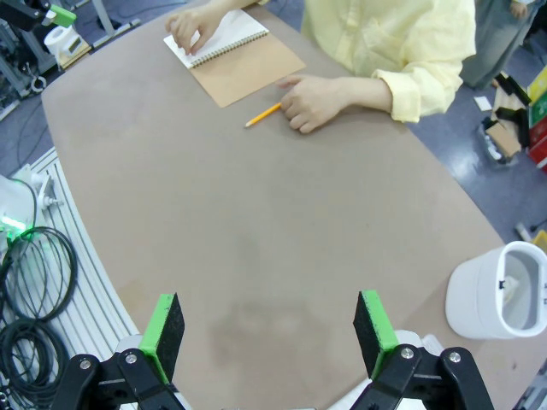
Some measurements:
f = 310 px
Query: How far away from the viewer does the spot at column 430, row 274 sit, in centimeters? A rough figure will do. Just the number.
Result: 46
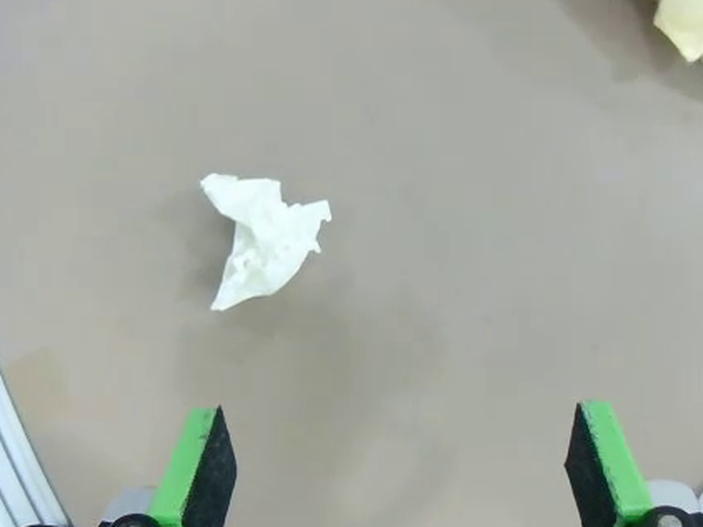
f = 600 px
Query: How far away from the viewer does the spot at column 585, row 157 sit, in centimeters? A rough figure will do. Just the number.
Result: 42
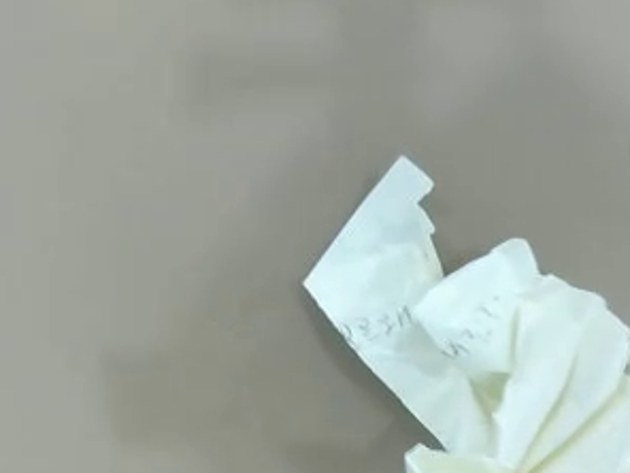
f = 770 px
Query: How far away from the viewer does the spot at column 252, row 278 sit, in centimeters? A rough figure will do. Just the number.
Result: 20
